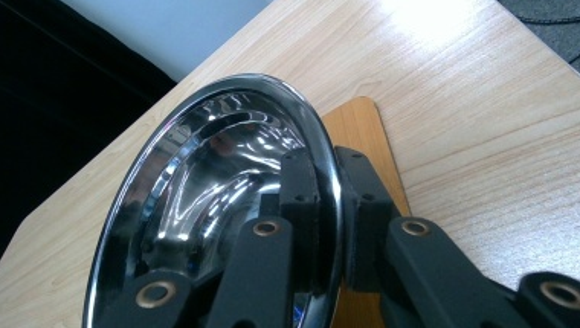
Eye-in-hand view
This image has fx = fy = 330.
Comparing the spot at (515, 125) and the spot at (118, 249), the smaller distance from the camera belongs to the spot at (515, 125).
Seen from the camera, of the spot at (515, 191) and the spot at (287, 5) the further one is the spot at (287, 5).
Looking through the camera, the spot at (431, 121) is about 6.1 inches away.
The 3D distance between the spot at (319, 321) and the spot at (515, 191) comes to 3.5 inches.
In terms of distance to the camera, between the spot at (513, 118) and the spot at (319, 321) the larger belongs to the spot at (513, 118).
